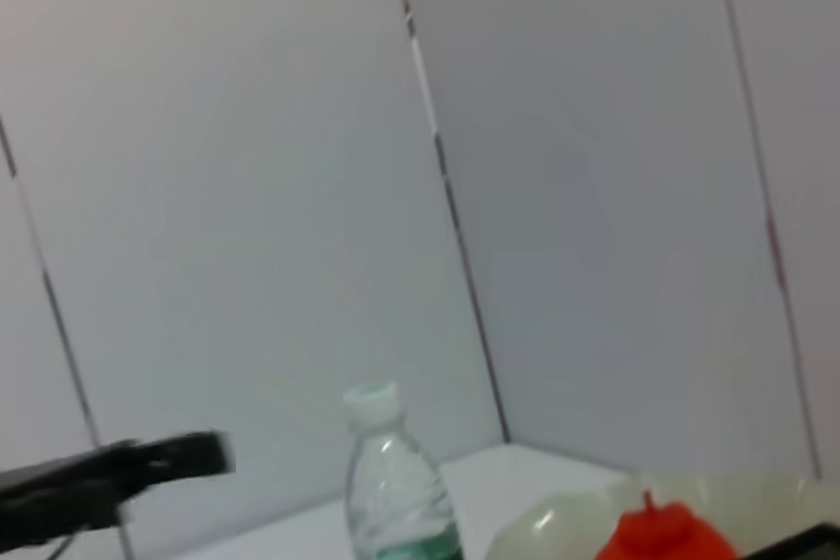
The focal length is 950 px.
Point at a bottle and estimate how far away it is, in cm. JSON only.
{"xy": [401, 518], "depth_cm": 50.5}
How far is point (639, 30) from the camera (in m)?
0.66
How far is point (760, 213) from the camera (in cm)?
60.7
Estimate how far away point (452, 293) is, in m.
0.97
